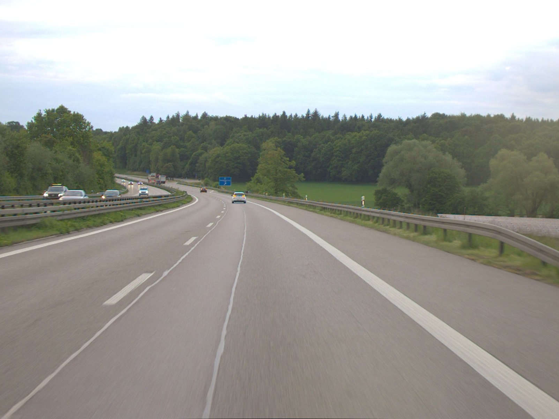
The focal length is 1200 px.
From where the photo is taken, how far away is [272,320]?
13.9 m

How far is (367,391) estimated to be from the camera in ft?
29.9

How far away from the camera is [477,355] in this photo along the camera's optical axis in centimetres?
1108

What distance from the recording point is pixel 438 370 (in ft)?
33.2

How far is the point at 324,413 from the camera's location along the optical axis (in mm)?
8113

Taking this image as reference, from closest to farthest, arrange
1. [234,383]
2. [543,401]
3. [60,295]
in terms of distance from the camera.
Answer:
1. [543,401]
2. [234,383]
3. [60,295]

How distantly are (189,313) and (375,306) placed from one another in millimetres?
2519

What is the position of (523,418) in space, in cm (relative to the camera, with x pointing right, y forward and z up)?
(164, 804, -139)

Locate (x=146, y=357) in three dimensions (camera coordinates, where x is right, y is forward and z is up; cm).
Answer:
(-121, 1083, -133)

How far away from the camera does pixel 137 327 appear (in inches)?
521

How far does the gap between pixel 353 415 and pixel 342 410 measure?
160 mm

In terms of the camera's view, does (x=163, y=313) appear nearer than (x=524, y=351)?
No

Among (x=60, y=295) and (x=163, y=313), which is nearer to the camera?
(x=163, y=313)

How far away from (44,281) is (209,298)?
12.3ft

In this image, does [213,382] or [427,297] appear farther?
[427,297]

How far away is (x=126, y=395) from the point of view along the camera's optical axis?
892cm

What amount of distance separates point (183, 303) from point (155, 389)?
6.86 meters

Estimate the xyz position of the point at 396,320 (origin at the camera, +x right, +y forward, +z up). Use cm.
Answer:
(136, 1402, -129)

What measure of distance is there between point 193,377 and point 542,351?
3.59 metres

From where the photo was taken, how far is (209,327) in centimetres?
1336

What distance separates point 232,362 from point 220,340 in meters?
1.43

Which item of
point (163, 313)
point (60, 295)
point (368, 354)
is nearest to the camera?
point (368, 354)

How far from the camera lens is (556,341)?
1216 centimetres
